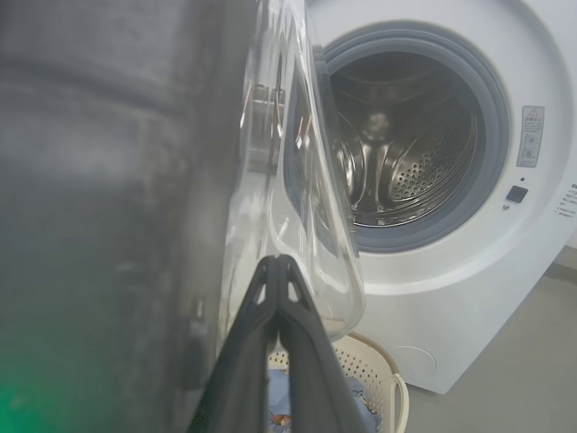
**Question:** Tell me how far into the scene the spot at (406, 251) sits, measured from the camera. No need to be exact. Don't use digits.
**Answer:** forty-nine centimetres

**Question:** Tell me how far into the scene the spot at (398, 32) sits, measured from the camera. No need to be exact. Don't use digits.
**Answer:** thirty-six centimetres

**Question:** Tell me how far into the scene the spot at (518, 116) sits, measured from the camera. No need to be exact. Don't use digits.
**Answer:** thirty-seven centimetres

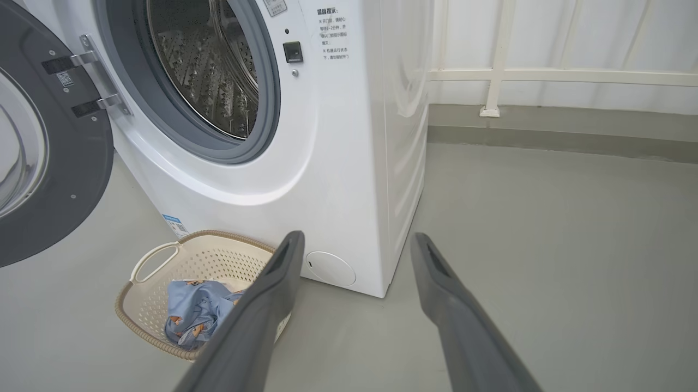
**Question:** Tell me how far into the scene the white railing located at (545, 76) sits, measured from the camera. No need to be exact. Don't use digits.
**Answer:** eighty-three centimetres

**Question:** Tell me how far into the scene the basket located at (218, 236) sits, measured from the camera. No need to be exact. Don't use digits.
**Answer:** fifty-six centimetres

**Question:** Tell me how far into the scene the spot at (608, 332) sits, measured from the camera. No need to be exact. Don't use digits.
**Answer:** forty-one centimetres

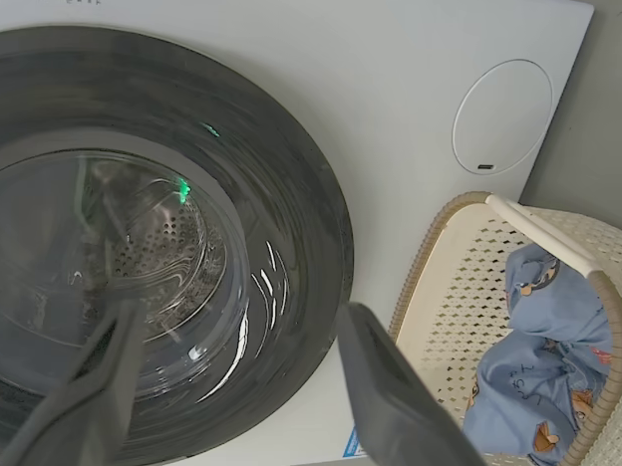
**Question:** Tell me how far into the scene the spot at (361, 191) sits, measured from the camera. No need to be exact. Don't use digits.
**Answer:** forty-seven centimetres

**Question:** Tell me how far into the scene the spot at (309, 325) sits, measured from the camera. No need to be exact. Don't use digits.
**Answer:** forty-eight centimetres

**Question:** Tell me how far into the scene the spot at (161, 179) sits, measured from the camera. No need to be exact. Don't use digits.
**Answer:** forty-four centimetres

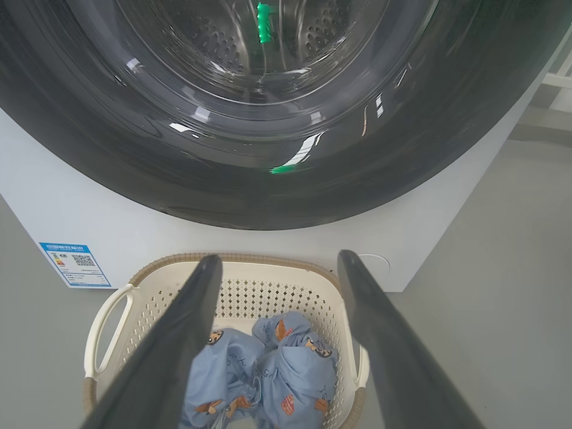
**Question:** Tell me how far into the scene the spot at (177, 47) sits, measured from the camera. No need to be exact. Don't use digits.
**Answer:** twenty-seven centimetres

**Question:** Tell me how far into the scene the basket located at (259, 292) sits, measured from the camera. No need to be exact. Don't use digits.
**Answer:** forty-four centimetres

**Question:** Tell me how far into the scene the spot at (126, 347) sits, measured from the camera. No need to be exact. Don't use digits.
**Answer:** thirty-three centimetres

